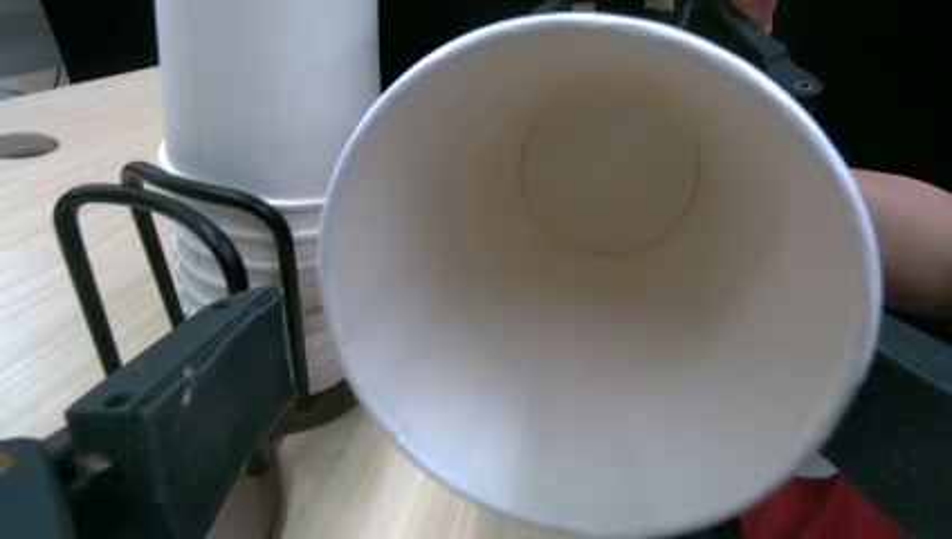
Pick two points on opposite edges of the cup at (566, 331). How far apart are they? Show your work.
Real size ≈ 8.7 cm
Opposite edges: (476, 498), (720, 50)
Apparent size = √((720 - 476)² + (498 - 50)²) = 510 px
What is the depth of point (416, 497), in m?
0.227
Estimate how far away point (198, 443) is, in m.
0.069
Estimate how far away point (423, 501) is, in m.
0.226
